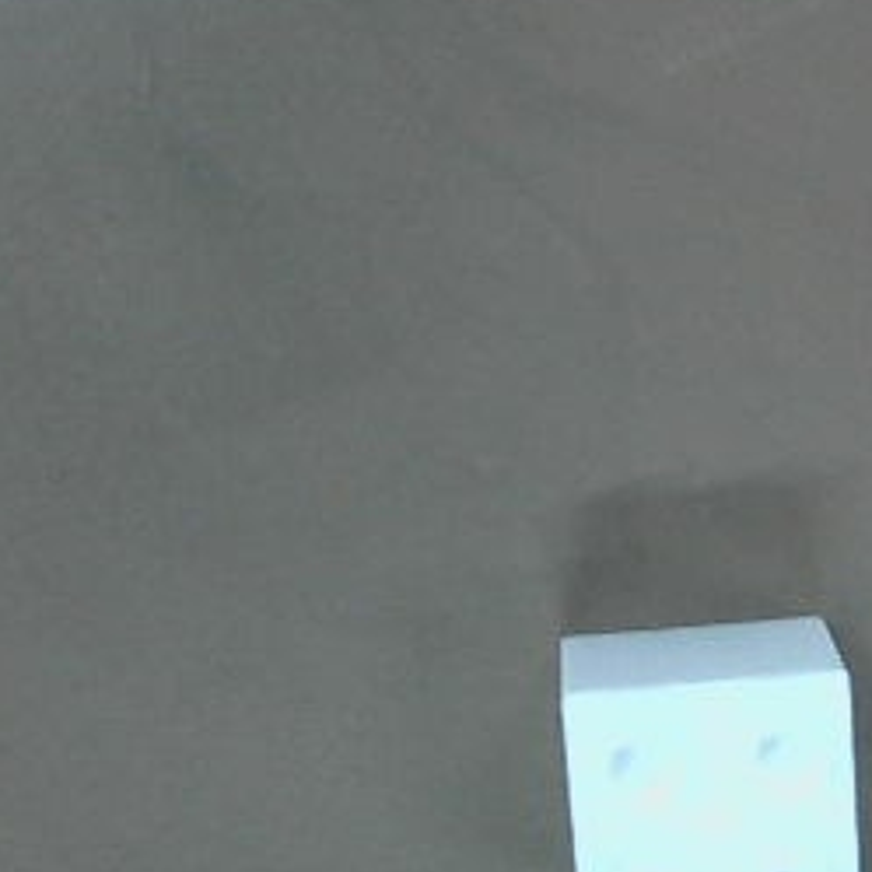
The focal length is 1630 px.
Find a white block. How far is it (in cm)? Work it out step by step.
Location: (712, 744)
Edge pixels: (572, 799), (851, 777)
Span in pixels = sqrt((851 - 572)^2 + (799 - 777)^2) = 280 px
True span: about 3.1 cm
Distance = focal length * true span / span in pixels = 1630 * 3.1 / 280 = 18.0 cm
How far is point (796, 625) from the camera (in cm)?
19.3
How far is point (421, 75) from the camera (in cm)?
18.1
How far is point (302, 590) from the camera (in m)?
0.192
